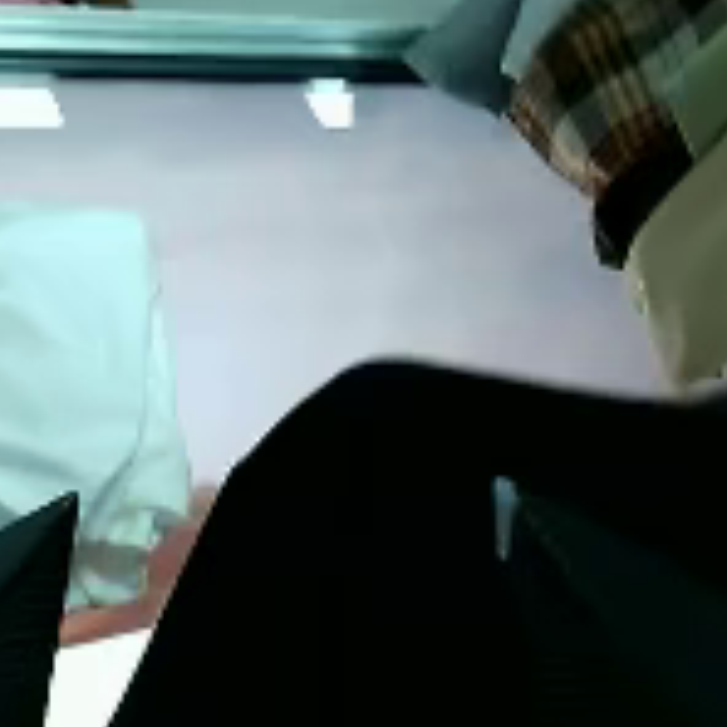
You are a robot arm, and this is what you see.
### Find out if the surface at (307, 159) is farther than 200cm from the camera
no

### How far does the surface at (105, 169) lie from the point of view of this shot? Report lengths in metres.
1.000m

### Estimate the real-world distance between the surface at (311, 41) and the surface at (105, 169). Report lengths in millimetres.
258mm

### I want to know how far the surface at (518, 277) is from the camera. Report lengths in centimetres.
131.6cm

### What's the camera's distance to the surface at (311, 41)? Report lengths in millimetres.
1130mm

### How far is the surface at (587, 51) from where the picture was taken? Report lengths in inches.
41.3in

